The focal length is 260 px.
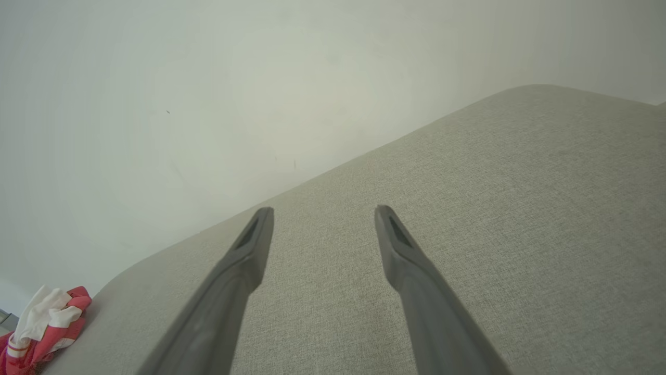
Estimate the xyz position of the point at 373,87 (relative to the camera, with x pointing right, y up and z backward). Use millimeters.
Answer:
(85, 265, -559)

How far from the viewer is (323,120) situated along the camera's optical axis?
59.1 centimetres

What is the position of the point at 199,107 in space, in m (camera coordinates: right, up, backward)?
(-0.308, 0.230, -0.571)

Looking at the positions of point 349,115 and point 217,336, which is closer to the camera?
point 217,336

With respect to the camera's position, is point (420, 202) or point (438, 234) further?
point (420, 202)

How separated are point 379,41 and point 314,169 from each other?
1.025 ft

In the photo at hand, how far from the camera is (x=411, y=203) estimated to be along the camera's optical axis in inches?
11.19

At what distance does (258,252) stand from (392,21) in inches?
22.93

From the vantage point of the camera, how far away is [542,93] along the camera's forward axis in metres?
0.367

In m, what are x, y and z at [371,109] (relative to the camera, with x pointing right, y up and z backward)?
(0.084, 0.225, -0.582)

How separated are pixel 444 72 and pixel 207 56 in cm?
50.5

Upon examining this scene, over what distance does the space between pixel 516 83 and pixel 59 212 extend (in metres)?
1.253

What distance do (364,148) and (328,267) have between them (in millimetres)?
422

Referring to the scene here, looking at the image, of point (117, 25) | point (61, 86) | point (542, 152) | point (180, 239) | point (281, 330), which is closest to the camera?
point (281, 330)

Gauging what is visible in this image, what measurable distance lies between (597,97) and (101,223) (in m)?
1.113

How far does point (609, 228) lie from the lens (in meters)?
0.174

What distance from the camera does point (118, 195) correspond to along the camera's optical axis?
0.676 metres

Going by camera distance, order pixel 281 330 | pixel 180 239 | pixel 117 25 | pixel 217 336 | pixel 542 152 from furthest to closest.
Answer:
pixel 180 239 → pixel 117 25 → pixel 542 152 → pixel 281 330 → pixel 217 336

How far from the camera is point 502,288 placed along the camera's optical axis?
0.586ft

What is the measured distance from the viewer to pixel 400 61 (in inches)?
21.04

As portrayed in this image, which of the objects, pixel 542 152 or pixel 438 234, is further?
pixel 542 152

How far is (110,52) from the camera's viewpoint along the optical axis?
1.673ft

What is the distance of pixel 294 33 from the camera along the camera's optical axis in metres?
0.506
